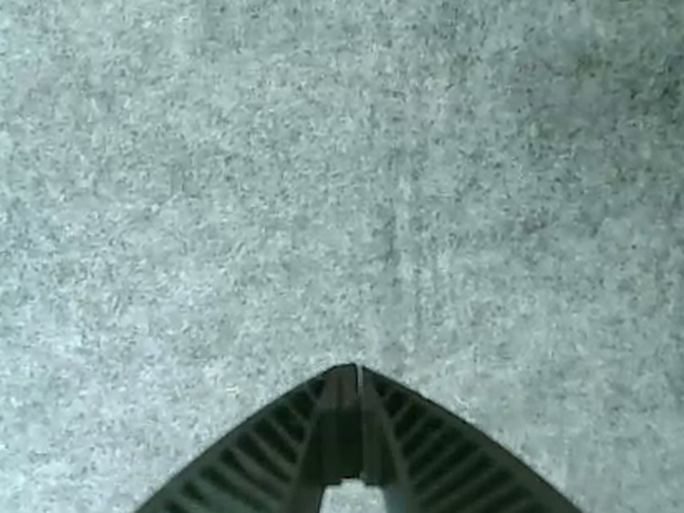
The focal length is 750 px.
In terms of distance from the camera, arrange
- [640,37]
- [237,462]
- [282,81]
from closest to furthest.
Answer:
1. [237,462]
2. [640,37]
3. [282,81]

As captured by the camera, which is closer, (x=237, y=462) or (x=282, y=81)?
(x=237, y=462)

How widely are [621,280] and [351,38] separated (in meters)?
0.10

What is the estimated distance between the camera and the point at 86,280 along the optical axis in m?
0.25

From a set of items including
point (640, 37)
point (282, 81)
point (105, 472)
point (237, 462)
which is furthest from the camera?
point (105, 472)

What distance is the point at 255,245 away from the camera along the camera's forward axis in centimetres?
23.2

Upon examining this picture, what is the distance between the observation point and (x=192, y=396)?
243 millimetres

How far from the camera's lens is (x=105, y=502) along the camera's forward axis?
0.25 m

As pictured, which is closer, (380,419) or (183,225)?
(380,419)

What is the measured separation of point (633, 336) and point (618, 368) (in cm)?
1.0

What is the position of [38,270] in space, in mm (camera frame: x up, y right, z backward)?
(-5, -96, -249)

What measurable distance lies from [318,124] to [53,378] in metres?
0.12

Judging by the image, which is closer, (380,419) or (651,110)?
(380,419)

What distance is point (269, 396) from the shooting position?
23.7cm

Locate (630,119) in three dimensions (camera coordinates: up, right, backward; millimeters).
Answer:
(38, 80, -204)

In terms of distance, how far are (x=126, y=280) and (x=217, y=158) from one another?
0.05 m

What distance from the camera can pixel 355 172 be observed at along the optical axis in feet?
0.73

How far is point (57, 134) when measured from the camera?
24.1 centimetres

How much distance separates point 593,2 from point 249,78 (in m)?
0.10

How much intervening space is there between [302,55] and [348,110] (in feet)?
0.07

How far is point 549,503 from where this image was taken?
0.09 metres

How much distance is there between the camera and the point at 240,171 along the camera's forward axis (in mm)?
230

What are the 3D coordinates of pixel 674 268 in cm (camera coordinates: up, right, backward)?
(-0.4, 9.5, -20.6)
